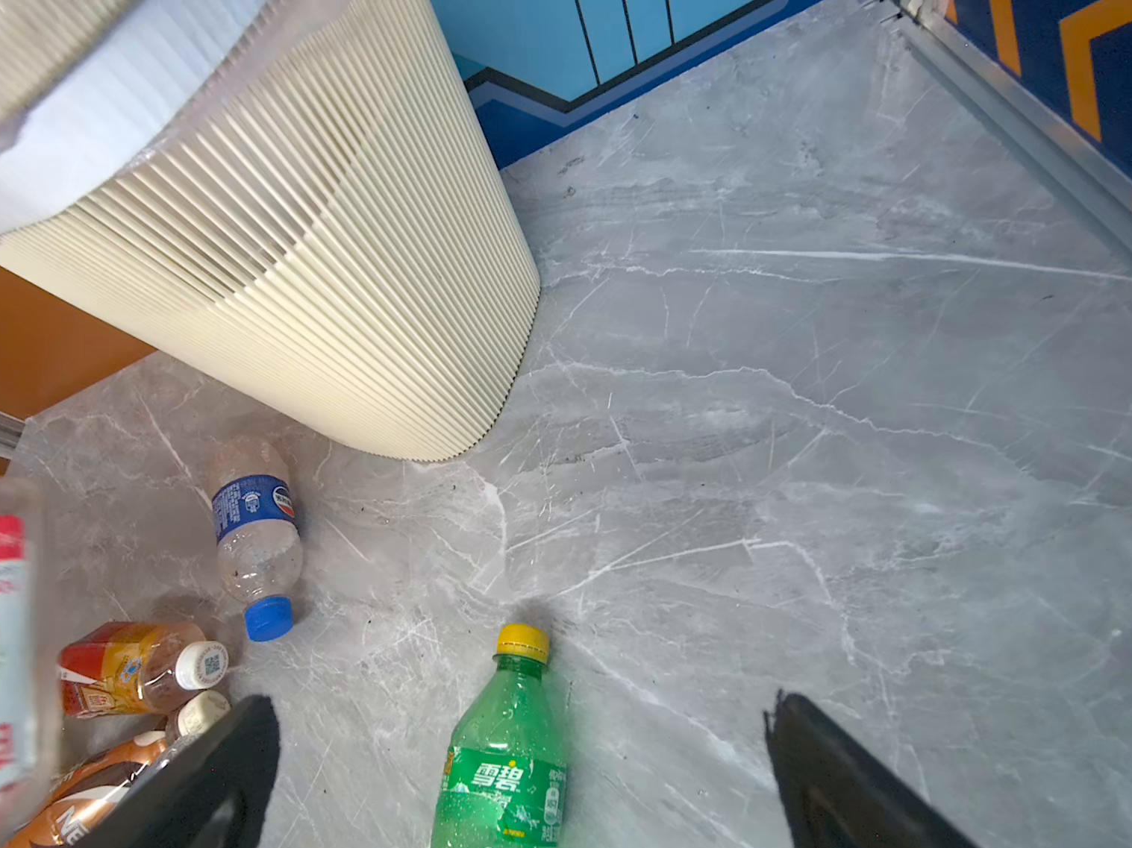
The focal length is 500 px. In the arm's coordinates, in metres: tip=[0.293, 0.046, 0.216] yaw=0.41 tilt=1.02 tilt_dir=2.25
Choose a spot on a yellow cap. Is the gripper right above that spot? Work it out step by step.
Yellow cap: pixel (523, 644)
Where the gripper would land: (679, 722)
Error right in the picture: about -0.075 m
Error up in the picture: about 0.038 m
Picture right, in the arm's axes = (cos(yaw), sin(yaw)) = (cos(0.41), sin(0.41)) = (0.917, 0.399)
Picture up, in the arm's axes = (-sin(yaw), cos(yaw)) = (-0.399, 0.917)
Move = error right * picture right + error up * picture up = -0.075 * (0.917, 0.399) + 0.038 * (-0.399, 0.917) = (-0.084, 0.005) m
Goal = tip + move = (0.293, 0.046) + (-0.084, 0.005) = (0.209, 0.051) m
Distance to move = sqrt((-0.084)^2 + 0.005^2) = 0.084 m
Lined up (within 0.02 m)? 0.084 >= 0.02, so no
